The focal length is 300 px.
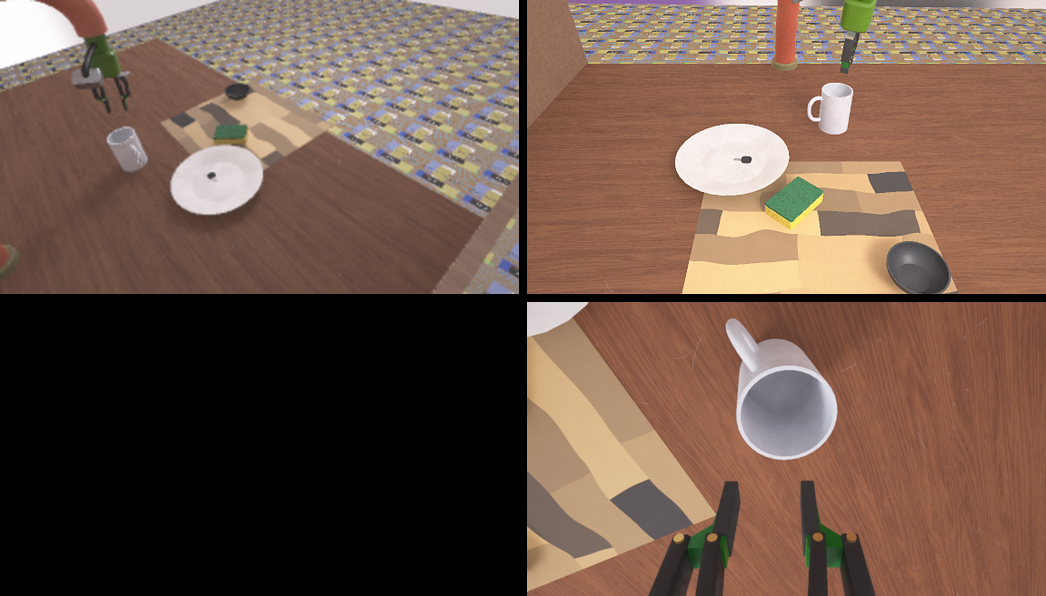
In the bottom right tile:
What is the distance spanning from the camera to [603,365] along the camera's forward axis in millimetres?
296

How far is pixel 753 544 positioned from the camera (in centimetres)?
44.1

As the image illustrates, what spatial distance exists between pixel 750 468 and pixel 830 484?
4.33 inches

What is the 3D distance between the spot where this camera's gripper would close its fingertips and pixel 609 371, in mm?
233

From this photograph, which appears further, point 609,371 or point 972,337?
point 972,337

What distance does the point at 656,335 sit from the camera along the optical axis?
289mm

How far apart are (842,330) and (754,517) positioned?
26.2 centimetres

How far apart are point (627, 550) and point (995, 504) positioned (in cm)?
54.5

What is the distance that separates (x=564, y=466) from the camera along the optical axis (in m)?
0.344

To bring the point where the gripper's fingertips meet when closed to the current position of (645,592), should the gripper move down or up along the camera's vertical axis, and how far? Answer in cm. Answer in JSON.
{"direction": "down", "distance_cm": 19.9}

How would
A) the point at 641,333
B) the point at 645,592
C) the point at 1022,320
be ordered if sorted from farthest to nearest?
the point at 645,592
the point at 1022,320
the point at 641,333

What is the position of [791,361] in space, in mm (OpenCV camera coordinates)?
(4, -65, 222)

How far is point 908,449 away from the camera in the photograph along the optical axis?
389 millimetres

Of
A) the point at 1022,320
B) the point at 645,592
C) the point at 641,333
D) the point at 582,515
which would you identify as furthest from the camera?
the point at 645,592

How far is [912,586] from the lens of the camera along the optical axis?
538 millimetres

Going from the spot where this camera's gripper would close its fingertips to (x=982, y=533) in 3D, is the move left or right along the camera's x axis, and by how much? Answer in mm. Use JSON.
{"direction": "right", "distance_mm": 329}

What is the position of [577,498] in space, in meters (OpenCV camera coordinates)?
(-0.255, 0.061, 0.368)

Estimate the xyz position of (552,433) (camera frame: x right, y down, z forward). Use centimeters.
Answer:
(-25.2, -1.6, 32.4)

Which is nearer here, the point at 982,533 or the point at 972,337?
the point at 972,337

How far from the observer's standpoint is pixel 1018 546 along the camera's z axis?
0.516m

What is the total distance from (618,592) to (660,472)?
23.7 centimetres

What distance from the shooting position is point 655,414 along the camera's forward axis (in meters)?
0.327

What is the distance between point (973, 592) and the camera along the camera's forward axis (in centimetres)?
57.1

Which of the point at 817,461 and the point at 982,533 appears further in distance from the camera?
the point at 982,533

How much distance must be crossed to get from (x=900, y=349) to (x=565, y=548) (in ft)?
1.605

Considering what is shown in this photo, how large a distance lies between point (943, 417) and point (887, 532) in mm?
194

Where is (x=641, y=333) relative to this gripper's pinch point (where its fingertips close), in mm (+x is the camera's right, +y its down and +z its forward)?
(-129, -136, 112)
